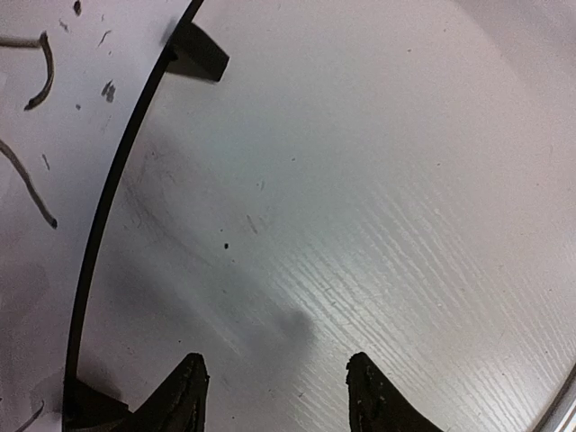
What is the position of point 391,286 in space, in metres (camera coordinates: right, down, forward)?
(0.049, 0.033, 0.126)

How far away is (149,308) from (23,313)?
53mm

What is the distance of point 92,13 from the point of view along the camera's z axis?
6.6 centimetres

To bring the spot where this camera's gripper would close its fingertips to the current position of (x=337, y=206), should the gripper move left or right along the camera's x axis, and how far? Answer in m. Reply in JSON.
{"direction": "right", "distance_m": 0.023}

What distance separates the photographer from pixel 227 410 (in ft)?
0.366

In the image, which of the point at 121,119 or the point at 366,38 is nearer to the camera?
the point at 121,119

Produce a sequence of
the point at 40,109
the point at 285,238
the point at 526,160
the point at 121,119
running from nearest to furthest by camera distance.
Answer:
the point at 40,109 → the point at 121,119 → the point at 285,238 → the point at 526,160

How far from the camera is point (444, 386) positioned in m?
0.124

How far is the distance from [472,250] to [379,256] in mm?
55

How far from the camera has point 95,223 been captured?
0.307ft

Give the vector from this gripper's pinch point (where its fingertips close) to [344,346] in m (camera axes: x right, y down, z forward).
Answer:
(0.027, 0.006, 0.027)

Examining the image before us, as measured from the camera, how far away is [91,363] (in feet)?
0.349

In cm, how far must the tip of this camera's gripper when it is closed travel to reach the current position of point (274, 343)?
2.4

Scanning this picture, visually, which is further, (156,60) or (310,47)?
(310,47)

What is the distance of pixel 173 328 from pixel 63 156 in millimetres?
78

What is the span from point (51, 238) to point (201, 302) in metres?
0.062

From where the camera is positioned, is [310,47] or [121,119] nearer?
[121,119]

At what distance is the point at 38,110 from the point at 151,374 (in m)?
0.108

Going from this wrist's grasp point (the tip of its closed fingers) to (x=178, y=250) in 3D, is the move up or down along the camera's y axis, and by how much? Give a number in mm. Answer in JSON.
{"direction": "up", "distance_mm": 36}

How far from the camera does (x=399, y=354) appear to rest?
12.3 centimetres

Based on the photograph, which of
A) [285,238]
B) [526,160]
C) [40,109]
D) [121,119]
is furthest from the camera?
[526,160]

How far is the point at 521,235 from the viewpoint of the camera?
0.139 meters

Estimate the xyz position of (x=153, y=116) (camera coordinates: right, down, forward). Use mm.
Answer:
(-55, -41, 121)

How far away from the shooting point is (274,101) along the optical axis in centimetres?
12.8

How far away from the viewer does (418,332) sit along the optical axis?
0.125m

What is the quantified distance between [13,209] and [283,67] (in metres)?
0.120

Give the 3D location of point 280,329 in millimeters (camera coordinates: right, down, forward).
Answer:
(0, 48, 118)
